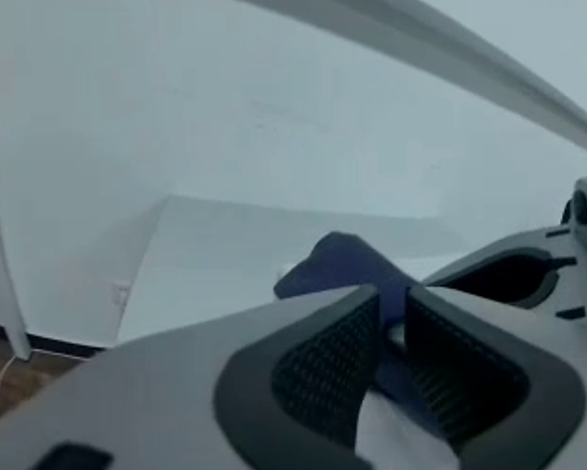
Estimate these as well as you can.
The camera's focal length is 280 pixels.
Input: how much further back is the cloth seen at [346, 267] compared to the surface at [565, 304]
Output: 7.8 cm
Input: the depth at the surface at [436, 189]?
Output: 105.1 cm
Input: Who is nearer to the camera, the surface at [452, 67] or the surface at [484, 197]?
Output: The surface at [452, 67]
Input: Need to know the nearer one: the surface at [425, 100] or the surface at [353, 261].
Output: The surface at [353, 261]
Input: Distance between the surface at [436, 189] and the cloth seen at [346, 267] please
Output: 105.9 cm
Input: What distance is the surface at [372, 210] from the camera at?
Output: 103.6 cm
